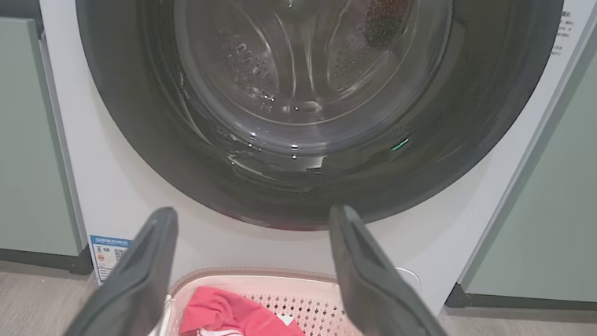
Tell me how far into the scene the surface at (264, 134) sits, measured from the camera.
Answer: Maybe 52.6 centimeters.
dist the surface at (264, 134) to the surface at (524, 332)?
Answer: I get 63.6 centimeters.
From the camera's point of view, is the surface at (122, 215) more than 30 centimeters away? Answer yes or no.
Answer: Yes
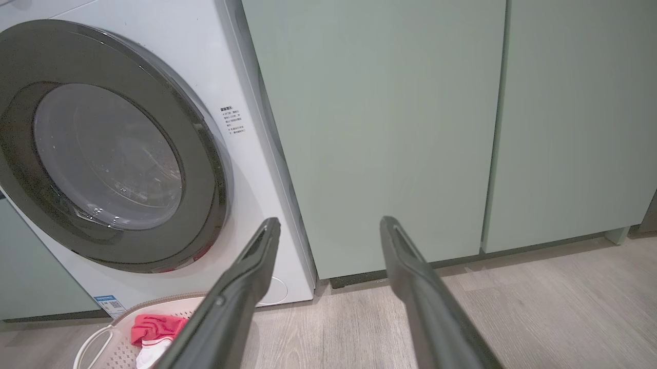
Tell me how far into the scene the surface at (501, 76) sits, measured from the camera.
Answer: Maybe 44.1 centimeters.
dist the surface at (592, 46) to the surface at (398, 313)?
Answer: I get 66.8 centimeters.
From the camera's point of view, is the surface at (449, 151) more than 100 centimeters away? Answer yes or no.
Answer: No
